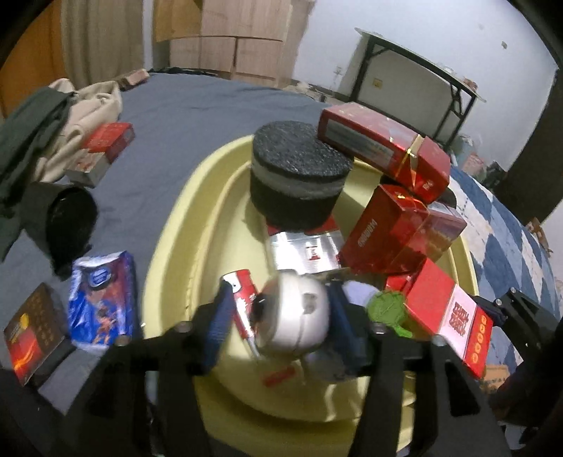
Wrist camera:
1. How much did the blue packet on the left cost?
The photo can't tell me what the blue packet cost.
2. What's the z-distance of the red-and-silver box at (104, 148) from the camera?
17 centimetres
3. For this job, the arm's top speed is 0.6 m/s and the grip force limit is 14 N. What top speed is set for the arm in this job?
The arm's top speed is set to 0.6 m/s.
4. Looking at this photo, what's the depth of the yellow basin at (176, 218)?
13 centimetres
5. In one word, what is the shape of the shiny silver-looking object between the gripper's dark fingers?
Round
6. What distance separates point (387, 310) from the camera?
10 centimetres
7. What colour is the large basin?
The large basin is pale yellow.
8. Give me the range from the camera to point (145, 155).
19 centimetres
